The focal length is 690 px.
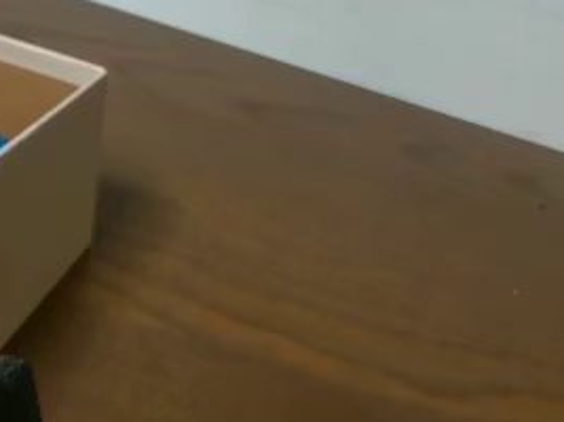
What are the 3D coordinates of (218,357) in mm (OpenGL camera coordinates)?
(-28, -67, -326)

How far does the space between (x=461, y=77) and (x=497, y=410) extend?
0.335 meters

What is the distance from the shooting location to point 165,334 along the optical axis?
1.087 feet

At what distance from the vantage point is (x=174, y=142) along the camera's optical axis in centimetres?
47.0

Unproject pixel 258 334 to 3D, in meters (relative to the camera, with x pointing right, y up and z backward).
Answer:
(-0.010, -0.060, -0.342)

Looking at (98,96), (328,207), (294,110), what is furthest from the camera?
(294,110)

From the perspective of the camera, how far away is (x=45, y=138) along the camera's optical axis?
27.5cm

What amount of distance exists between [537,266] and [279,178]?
0.180 m

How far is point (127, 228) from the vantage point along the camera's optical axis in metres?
0.388

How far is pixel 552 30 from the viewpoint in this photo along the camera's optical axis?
0.540m

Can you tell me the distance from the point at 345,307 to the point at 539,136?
31.9cm

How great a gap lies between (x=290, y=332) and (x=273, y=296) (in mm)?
26

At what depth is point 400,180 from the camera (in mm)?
492

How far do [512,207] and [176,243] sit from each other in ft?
0.832

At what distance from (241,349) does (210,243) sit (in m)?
0.080

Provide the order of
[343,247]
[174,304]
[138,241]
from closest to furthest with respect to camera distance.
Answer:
[174,304]
[138,241]
[343,247]

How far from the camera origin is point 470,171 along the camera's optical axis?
52.7 centimetres

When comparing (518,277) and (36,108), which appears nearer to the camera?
(36,108)

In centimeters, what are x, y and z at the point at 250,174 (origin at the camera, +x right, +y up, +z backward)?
(-2.0, 2.5, -45.8)

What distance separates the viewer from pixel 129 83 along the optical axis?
1.716 feet

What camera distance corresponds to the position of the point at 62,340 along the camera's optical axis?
1.044ft

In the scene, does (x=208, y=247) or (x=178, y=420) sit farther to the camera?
(x=208, y=247)

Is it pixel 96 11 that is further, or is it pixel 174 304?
pixel 96 11
